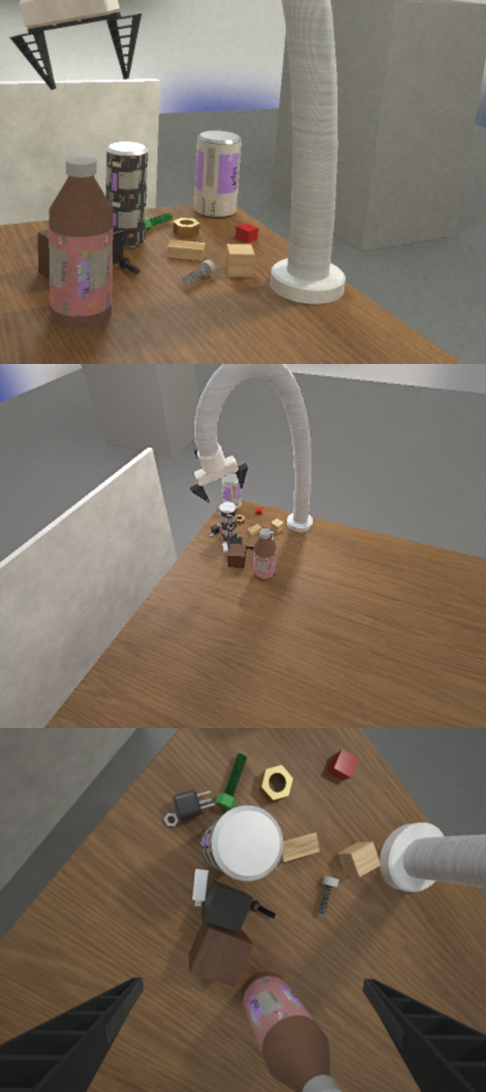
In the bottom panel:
The fingertips would draw level with the bolt at (261,909) after a forward move of 22 cm.
The alignment correction needed for the nut at (166,819) in the gripper's own frame is 9 cm left and 7 cm up.
To point right at the bottle at (287,1035), I need to shift 3 cm right and 12 cm down.
The lateral correction needed for the cube at (226,906) is to the left.
In this image, the plug at (199,886) sits on the gripper's left.
The end effector reaches the can at (243,843) with its fingertips after moving 1 cm left, 5 cm up and 9 cm forward.
From the hand's current position, the block at (219,953) is to the left.
